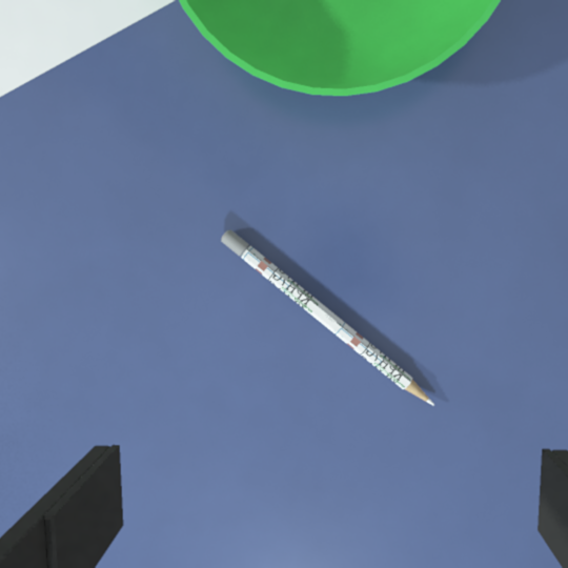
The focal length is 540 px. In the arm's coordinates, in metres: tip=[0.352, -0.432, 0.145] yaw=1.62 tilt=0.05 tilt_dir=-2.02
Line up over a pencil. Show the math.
Pencil: at (322, 313)
Going straight down, the gripper lands at: (342, 334)
Offset right in the picture ≈ -0.010 m
Offset up in the picture ≈ 0.011 m
Picture right, in the arm's axes = (cos(yaw), sin(yaw)) = (cos(1.62), sin(1.62)) = (-0.049, 0.999)
Picture up, in the arm's axes = (-sin(yaw), cos(yaw)) = (-0.999, -0.049)
Move = offset right · picture right + offset up · picture up = -0.010 · (-0.049, 0.999) + 0.011 · (-0.999, -0.049) = (-0.010, -0.011) m
New position = tip + move = (0.352, -0.432) + (-0.010, -0.011) = (0.342, -0.443) m
Distance to move = √((-0.010)² + (-0.011)²) = 0.015 m
Lined up already (within 0.02 m)? 0.015 < 0.02, so yes
